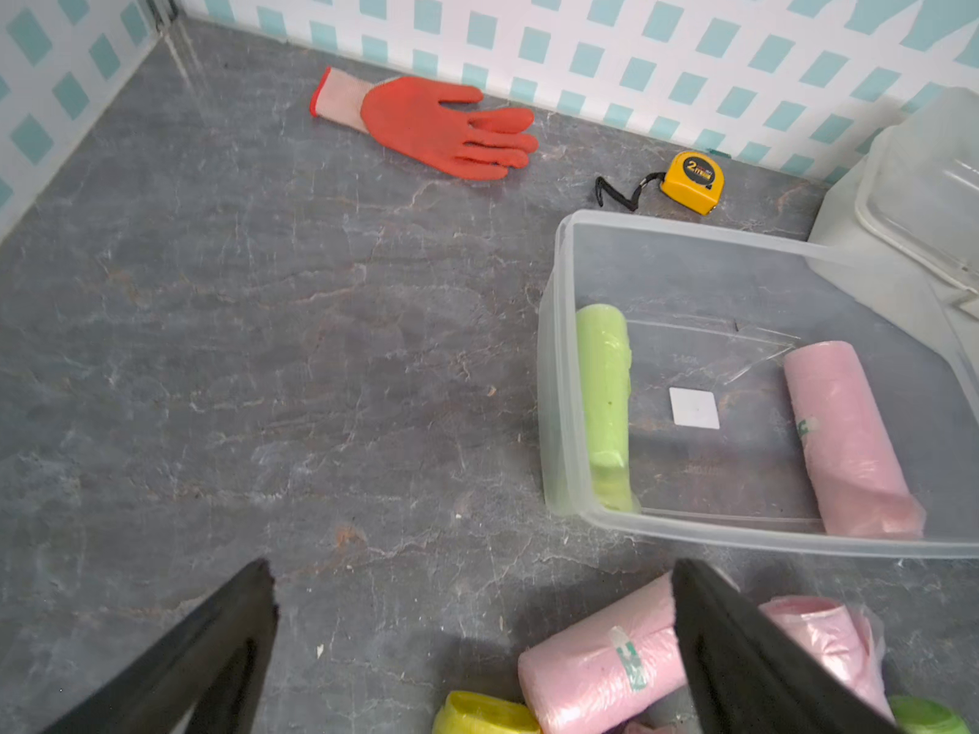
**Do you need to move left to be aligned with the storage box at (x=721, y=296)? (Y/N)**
N

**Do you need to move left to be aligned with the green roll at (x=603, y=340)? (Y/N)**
N

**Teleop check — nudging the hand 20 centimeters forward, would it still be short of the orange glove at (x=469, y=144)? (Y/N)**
Y

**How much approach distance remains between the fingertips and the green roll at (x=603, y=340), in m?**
0.208 meters

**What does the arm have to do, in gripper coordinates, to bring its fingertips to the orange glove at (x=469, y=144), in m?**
0.001 meters to the right; 0.080 meters up; 0.400 meters forward

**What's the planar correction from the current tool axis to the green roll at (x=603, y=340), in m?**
0.098 meters to the right; 0.037 meters down

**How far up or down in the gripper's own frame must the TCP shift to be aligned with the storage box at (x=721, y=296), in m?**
0.032 meters down

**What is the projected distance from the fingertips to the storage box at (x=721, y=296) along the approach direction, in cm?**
28.3 centimeters

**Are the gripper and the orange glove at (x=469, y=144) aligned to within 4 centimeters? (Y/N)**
N

